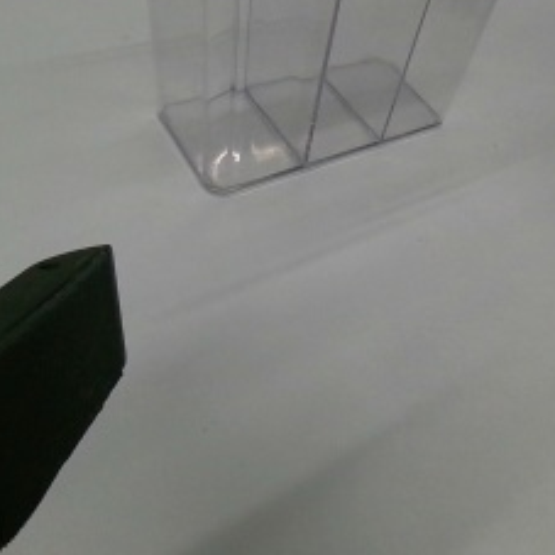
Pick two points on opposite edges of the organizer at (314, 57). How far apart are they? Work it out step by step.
Real span ≈ 13.0 cm
Edge pixels: (160, 80), (458, 80)
Span in pixels = 458 - 160 = 298 px
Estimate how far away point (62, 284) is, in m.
0.076
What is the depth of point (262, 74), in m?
0.178
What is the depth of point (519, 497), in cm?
16.2
